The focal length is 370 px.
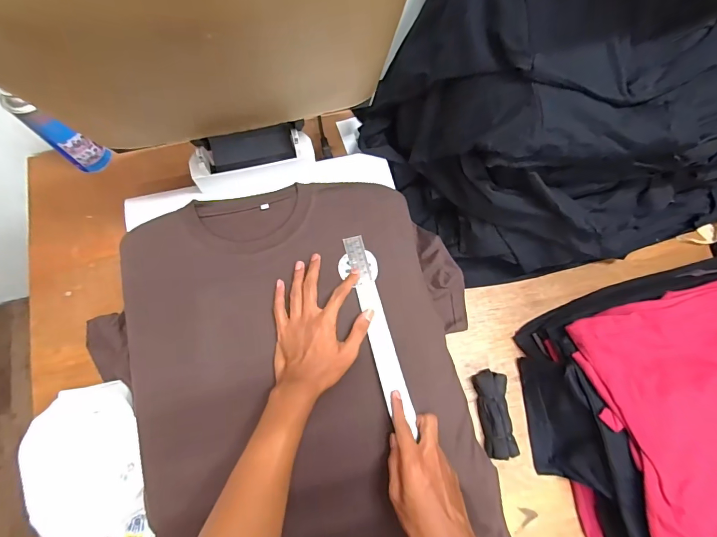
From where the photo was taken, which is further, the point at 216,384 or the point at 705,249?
the point at 705,249

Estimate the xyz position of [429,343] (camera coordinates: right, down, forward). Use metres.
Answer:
(0.104, 0.109, 0.546)

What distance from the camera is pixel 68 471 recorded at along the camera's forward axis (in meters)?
0.517

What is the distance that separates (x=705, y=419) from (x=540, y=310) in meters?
0.257

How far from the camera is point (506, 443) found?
0.564 metres

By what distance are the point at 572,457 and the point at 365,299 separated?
38.5cm

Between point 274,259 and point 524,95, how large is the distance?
1.227 feet

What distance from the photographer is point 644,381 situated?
0.512 metres

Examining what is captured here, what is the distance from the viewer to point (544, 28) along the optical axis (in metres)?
0.414

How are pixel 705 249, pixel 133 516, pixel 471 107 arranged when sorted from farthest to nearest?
pixel 705 249
pixel 133 516
pixel 471 107

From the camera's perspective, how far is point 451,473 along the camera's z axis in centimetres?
43.7

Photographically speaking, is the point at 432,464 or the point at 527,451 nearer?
the point at 432,464

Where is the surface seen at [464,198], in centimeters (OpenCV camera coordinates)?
(15.6, -10.3, 55.3)

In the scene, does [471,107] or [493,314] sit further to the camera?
[493,314]

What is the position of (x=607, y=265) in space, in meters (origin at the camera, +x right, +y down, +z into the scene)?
(0.449, -0.005, 0.676)

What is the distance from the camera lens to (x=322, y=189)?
0.578 meters

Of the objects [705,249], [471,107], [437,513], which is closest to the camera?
[437,513]

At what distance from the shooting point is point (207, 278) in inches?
20.09

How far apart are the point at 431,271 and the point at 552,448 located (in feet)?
1.086

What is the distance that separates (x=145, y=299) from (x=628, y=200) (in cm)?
72.0

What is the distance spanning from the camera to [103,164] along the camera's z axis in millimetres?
682

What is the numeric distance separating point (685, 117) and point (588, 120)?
10.3 cm

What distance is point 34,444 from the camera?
0.505 m
